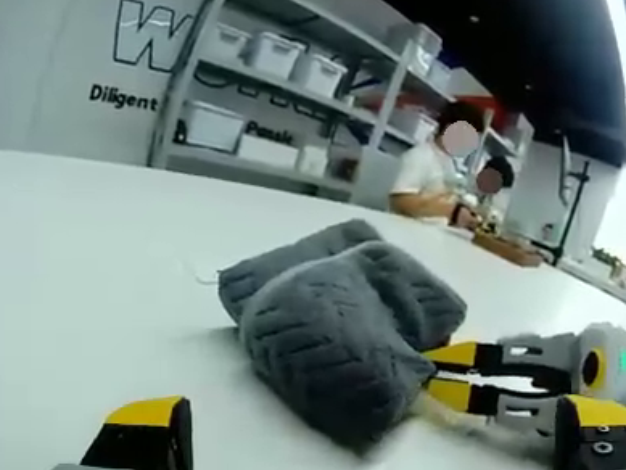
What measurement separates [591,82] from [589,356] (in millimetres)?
4307

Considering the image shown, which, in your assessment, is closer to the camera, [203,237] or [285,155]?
[203,237]

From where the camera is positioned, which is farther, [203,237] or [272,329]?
[203,237]

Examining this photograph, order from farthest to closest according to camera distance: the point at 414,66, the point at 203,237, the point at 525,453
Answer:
the point at 414,66 → the point at 203,237 → the point at 525,453

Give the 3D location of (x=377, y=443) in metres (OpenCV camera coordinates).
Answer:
(0.036, 0.132, 0.186)

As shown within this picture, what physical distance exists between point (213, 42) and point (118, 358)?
206.2cm

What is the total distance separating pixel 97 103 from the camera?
1842 millimetres

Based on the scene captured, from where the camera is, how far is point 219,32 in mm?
1759

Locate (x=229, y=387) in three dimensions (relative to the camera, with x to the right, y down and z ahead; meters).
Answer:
(-0.058, 0.098, 0.206)

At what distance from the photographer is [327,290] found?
0.217 meters

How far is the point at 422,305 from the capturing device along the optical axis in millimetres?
261

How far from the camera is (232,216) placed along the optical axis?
0.600m

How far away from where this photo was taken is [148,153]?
2.185 meters

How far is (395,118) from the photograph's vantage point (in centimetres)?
287.7

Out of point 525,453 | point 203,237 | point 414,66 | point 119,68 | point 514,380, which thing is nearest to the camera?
point 525,453

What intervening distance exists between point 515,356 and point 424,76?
9.301ft

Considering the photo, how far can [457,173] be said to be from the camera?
4.987ft

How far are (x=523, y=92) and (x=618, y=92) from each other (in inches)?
57.00

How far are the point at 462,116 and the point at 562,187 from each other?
775 mm

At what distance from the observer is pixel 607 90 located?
261.5cm

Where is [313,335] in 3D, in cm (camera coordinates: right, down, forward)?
(-0.1, 5.8, 19.4)

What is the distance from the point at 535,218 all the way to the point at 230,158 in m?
4.692

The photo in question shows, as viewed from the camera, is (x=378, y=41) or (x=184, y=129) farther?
(x=378, y=41)
